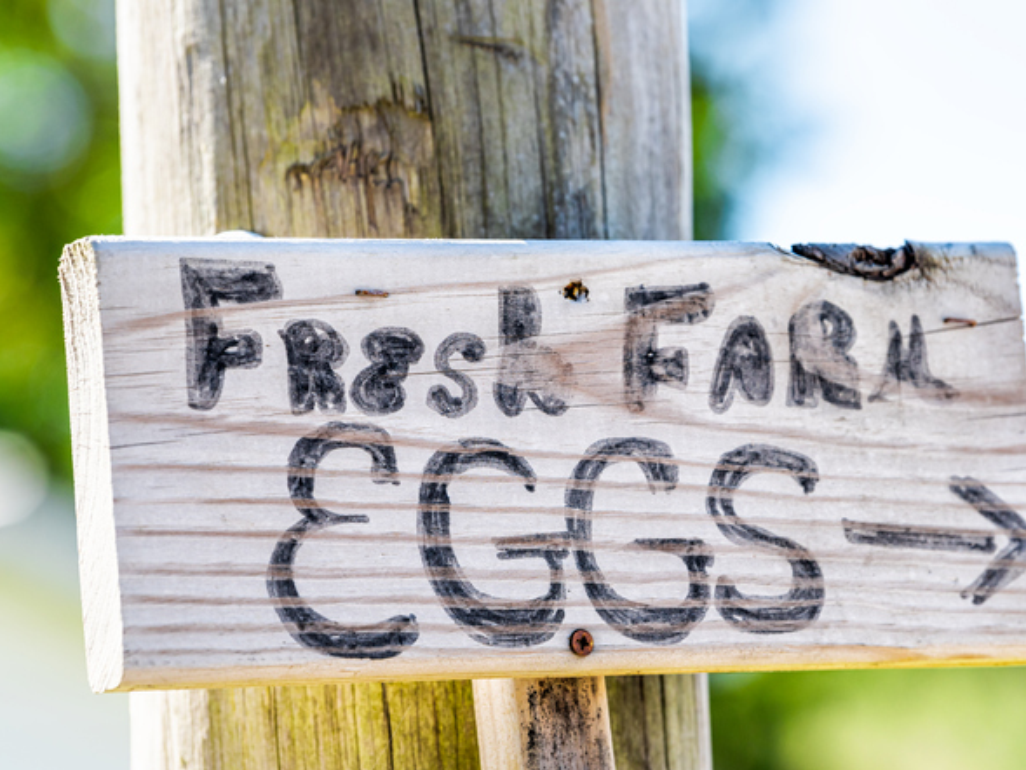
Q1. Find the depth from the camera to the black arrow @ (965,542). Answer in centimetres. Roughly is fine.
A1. Approx. 50 centimetres

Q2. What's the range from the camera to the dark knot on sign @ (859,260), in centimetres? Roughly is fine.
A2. Approx. 51 centimetres

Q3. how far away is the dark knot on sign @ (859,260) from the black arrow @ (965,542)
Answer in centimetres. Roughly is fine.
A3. Approx. 10 centimetres

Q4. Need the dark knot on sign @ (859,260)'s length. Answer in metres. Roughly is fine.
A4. Approx. 0.04 metres

